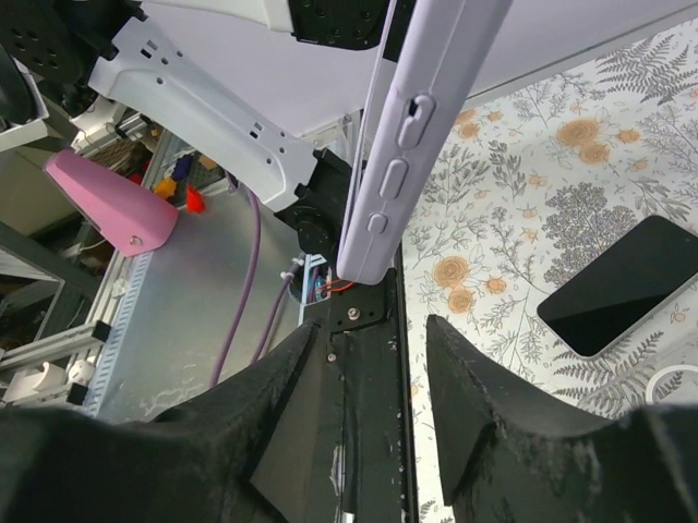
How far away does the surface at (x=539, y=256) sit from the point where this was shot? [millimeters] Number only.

465

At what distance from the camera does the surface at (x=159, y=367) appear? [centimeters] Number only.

66.7

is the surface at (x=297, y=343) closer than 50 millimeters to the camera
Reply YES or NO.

NO

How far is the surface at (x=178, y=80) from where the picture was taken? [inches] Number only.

15.8

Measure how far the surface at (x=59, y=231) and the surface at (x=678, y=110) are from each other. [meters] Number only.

3.378

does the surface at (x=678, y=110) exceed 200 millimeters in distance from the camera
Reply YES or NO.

YES

